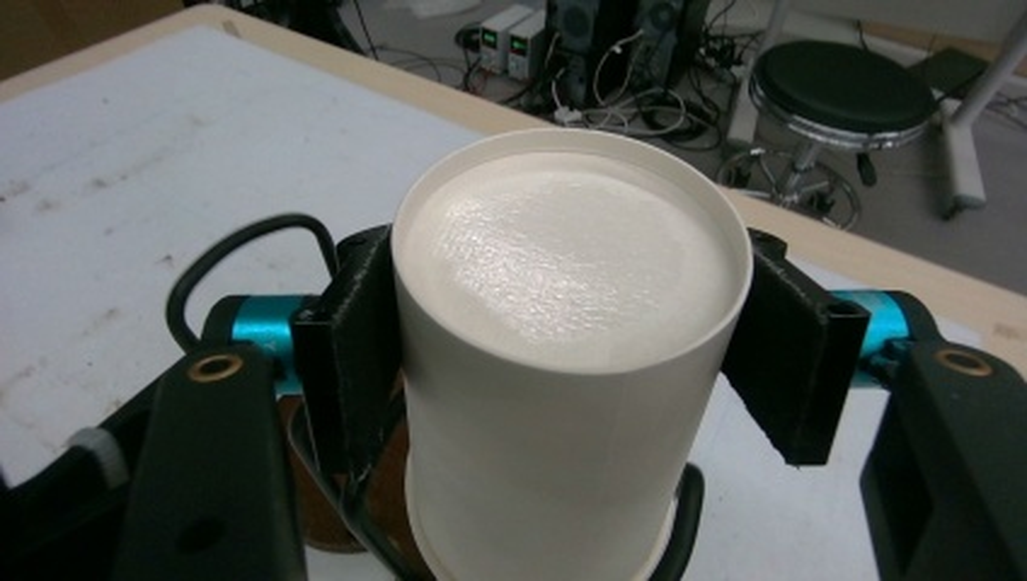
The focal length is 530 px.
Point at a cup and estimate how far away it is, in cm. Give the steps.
Pixel: (570, 255)
Endpoints: (405, 354), (723, 354)
Span in the image = 723 - 405 = 318 px
Real span ~ 5.2 cm
Depth = focal length * real span / span in the image = 530 * 5.2 / 318 = 8.7 cm
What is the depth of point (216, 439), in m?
0.057
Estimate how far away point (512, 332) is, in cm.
8.0
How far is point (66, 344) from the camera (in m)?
0.318
